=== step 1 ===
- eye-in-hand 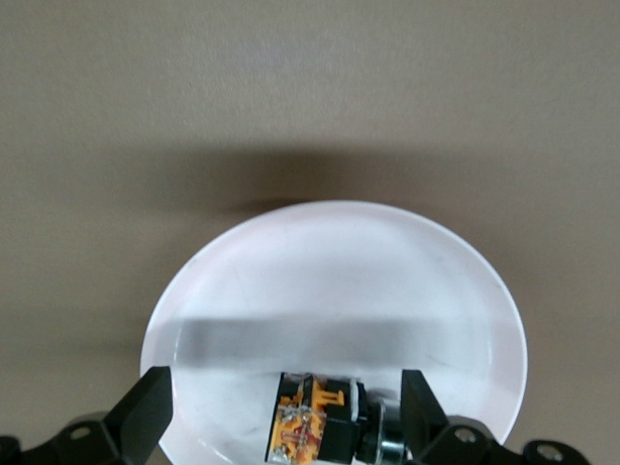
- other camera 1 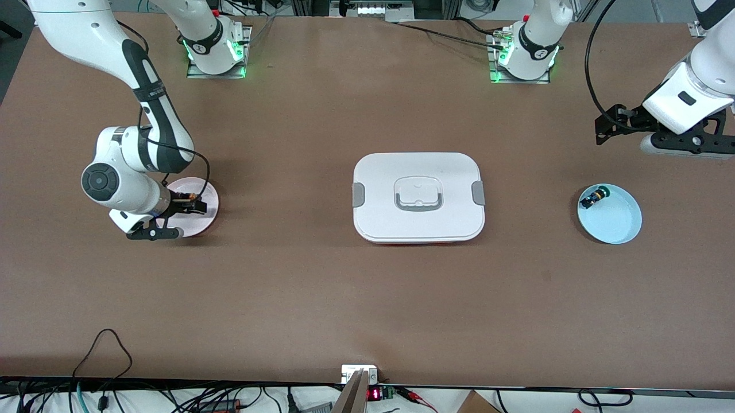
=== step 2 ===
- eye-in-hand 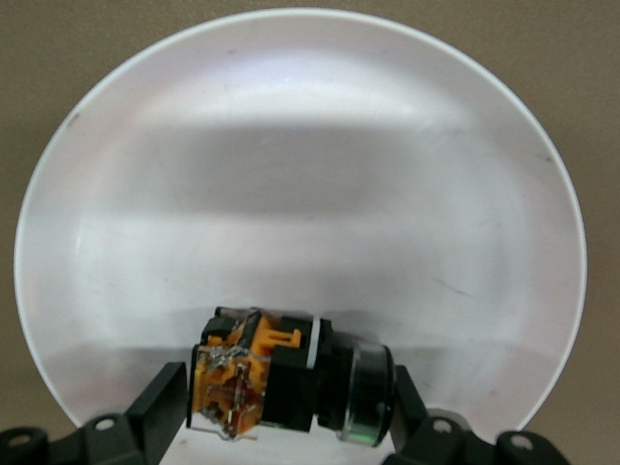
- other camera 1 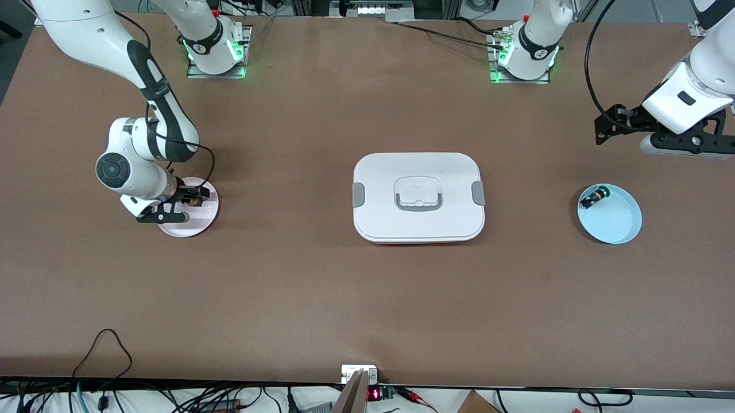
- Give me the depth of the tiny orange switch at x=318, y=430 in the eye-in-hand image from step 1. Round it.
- approximately 18 cm
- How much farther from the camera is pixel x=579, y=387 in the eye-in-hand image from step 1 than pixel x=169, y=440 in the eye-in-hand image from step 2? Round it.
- 8 cm
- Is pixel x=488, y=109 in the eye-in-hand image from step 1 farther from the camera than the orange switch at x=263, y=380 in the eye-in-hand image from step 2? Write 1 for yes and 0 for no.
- 1
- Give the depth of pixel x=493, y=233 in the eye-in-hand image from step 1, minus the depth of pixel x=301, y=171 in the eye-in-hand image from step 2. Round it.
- 6 cm
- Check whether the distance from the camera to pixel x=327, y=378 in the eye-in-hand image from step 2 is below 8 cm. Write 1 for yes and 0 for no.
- 0
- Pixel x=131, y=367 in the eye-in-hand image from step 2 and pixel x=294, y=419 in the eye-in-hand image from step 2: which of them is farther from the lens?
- pixel x=131, y=367 in the eye-in-hand image from step 2
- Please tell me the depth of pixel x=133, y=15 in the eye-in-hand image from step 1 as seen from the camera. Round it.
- approximately 16 cm
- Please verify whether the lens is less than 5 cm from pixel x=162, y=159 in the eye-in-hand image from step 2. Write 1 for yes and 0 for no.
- 0
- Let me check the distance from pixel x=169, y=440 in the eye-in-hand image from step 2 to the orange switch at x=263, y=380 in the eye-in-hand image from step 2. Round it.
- approximately 4 cm
